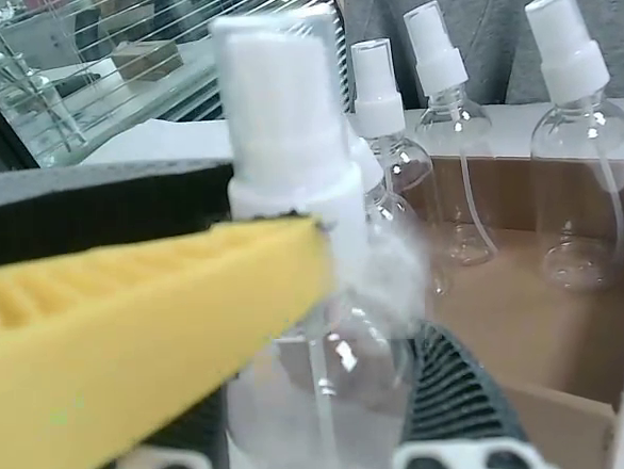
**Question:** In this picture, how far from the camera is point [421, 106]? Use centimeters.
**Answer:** 52.3

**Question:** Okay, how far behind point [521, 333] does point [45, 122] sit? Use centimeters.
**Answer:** 48.9

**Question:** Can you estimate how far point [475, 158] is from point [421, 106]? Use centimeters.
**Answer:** 29.0

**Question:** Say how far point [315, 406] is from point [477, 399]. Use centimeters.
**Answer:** 2.9

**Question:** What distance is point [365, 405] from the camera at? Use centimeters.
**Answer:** 8.8

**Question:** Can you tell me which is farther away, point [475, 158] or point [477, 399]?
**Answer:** point [475, 158]

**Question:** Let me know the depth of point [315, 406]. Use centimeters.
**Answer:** 8.8

